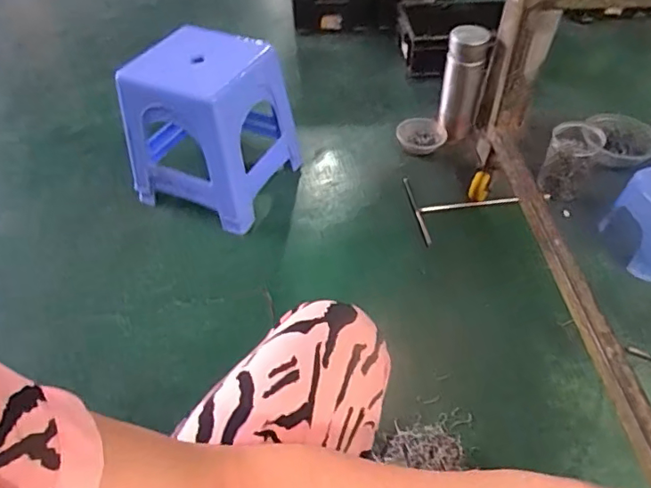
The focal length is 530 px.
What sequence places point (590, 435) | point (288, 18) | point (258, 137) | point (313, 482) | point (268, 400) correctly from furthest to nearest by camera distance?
point (288, 18), point (258, 137), point (590, 435), point (268, 400), point (313, 482)

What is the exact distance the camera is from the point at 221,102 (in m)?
0.907

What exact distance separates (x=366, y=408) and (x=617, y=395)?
38.4 cm

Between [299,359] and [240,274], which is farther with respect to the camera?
[240,274]

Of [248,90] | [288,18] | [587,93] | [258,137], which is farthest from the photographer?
[288,18]

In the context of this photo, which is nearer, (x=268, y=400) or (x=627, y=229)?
(x=268, y=400)

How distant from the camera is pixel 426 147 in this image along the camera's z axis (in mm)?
1214

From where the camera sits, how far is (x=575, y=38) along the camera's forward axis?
160.8cm

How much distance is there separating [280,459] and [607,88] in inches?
59.93

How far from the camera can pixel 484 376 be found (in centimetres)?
84.8

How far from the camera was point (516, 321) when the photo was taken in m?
0.924

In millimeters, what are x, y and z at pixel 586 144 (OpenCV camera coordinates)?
(544, -207, 1085)

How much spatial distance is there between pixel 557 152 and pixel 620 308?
337mm

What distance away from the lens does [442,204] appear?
1108 millimetres

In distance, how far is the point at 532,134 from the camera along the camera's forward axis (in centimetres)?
131.4

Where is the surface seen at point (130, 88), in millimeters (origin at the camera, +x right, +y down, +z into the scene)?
(-343, -274, 934)

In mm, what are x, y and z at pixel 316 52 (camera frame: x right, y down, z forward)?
(-25, -550, 1516)

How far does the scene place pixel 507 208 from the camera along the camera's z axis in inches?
41.95

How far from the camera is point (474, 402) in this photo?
809mm

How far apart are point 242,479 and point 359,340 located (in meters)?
0.154

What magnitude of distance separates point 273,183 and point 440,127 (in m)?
0.437

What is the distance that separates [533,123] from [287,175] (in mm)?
651

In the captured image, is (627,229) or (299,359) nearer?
(299,359)
